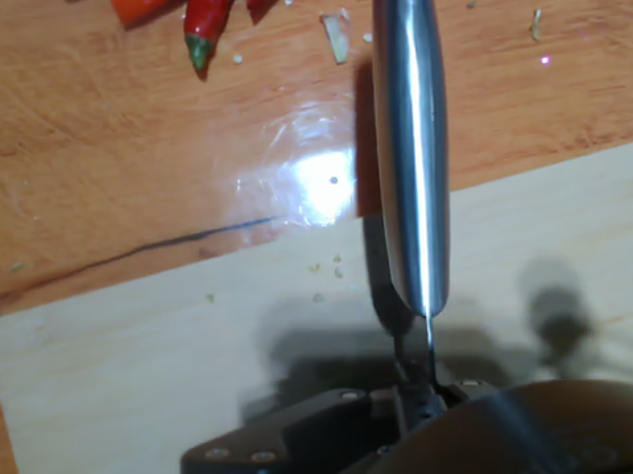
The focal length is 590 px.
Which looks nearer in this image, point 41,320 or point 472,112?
point 41,320

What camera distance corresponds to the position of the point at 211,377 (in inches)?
10.35

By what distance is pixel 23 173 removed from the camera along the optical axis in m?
0.28

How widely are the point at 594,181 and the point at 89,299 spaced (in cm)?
23.2

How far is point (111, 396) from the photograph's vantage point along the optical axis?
10.32 inches

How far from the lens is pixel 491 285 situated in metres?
0.27

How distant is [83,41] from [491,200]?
20.5cm

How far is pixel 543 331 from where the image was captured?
26.7 centimetres

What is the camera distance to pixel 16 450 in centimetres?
26.1

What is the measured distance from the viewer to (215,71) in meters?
0.28

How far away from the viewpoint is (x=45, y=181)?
0.926ft

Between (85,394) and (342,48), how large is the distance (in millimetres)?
197

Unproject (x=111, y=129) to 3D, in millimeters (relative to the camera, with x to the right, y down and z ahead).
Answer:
(-97, -51, 284)

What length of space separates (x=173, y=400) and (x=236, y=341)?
38 millimetres

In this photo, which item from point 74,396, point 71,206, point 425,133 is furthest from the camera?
point 71,206

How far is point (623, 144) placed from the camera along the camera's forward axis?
28.6 centimetres

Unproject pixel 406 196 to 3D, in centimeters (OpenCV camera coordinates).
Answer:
(2.7, -1.2, 17.9)

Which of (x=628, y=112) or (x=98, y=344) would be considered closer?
(x=98, y=344)

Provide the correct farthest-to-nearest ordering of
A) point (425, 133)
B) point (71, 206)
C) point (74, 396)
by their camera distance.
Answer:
1. point (71, 206)
2. point (74, 396)
3. point (425, 133)

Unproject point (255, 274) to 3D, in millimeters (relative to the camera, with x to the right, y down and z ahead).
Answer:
(-27, 17, 265)

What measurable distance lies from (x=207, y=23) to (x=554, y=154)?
0.17 metres

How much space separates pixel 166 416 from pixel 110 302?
0.06 metres

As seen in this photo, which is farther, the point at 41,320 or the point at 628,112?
the point at 628,112
